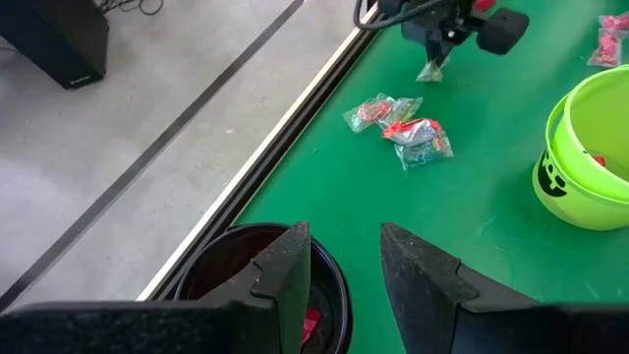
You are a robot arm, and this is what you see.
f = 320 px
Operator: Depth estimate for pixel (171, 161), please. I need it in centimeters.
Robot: 156.0
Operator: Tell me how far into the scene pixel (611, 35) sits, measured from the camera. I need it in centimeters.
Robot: 46.4
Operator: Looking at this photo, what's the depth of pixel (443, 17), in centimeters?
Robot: 35.1
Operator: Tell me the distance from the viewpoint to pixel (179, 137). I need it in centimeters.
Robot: 162.8
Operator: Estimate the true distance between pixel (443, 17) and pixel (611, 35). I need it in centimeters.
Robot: 31.4
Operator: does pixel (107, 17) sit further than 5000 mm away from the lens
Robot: no
